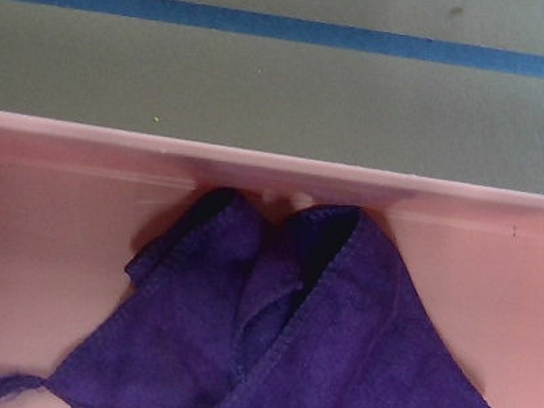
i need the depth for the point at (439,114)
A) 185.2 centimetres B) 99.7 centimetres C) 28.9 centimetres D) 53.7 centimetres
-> C)
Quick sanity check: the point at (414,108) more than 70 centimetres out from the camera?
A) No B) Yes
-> A)
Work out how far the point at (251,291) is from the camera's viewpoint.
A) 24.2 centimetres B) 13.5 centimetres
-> A)
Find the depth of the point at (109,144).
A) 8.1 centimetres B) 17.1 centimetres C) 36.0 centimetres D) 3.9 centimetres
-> B)
